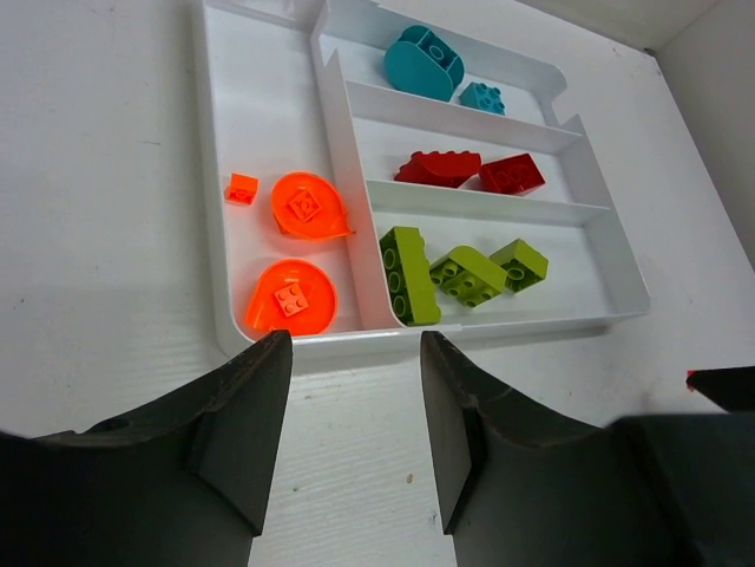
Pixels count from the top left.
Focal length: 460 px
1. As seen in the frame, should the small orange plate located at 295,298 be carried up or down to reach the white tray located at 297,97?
Up.
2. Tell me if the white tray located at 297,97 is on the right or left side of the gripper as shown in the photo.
Left.
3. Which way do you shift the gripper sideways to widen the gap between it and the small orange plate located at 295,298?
Right.
